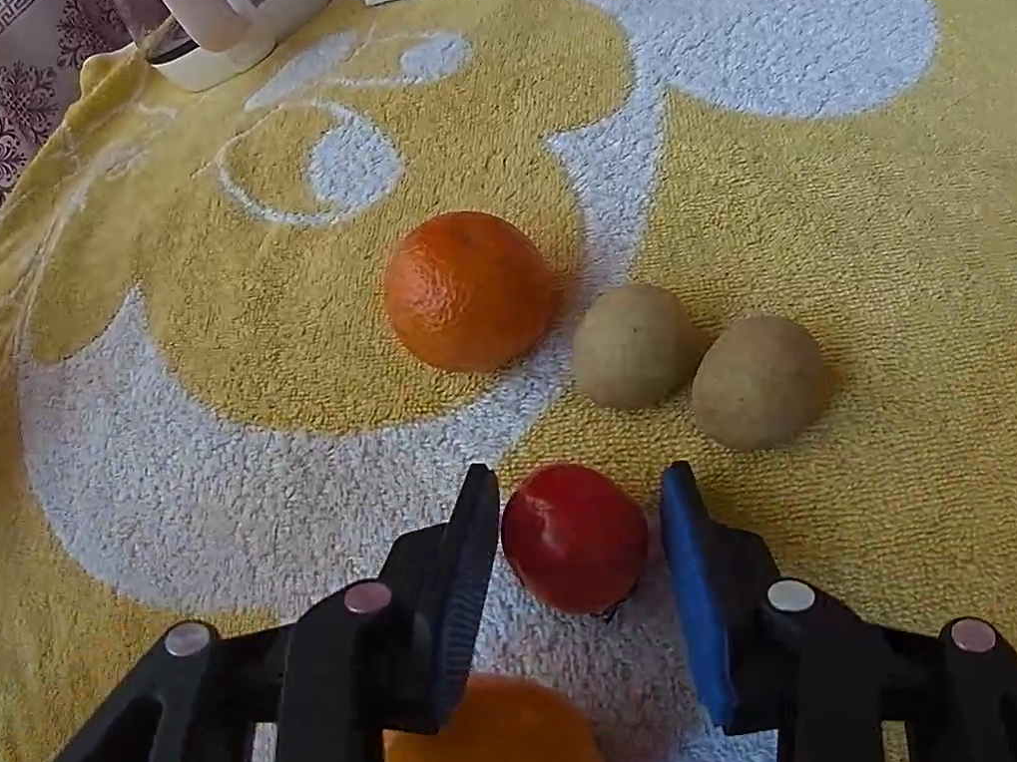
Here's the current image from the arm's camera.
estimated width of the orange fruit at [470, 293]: 0.04 m.
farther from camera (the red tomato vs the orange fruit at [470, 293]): The orange fruit.
